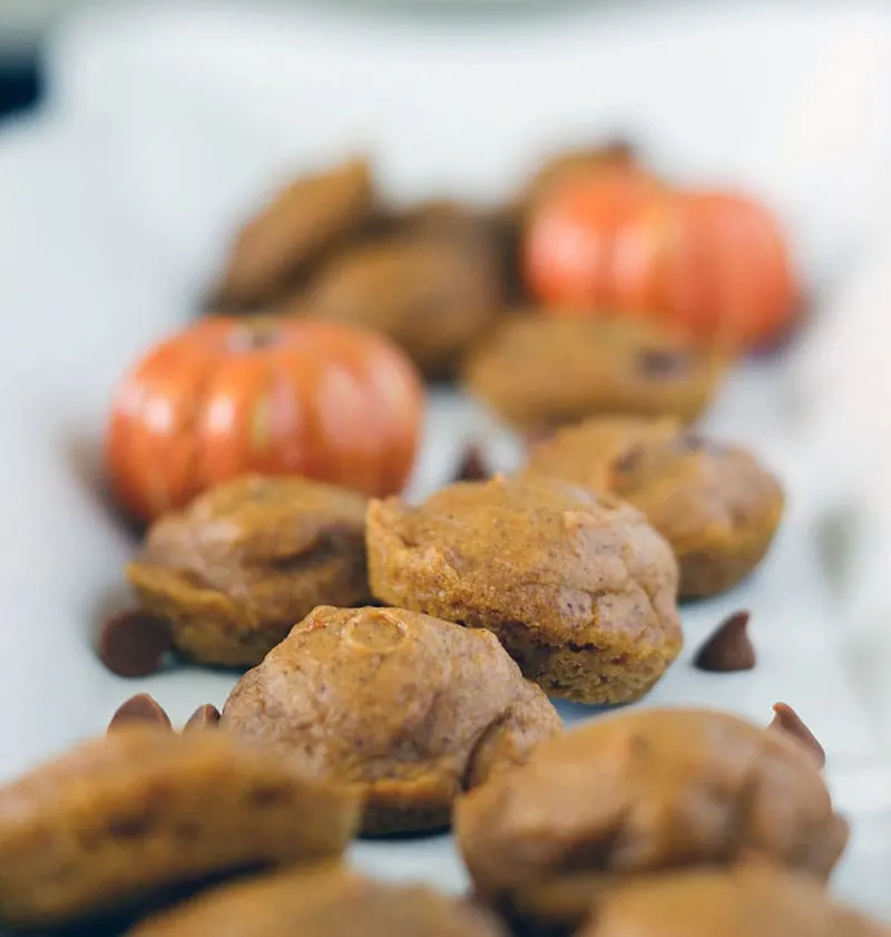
How much does the decorative pumpkin at pixel x=263, y=410 measure along its longest side in mm?

Approximately 55 millimetres.

how long is the pumpkin muffin at pixel x=645, y=809
I need it in mm.

Approximately 41 millimetres.

Let's figure out how wide the chocolate chip on tray at pixel x=134, y=643 is. I need it in mm.

Approximately 10 millimetres.

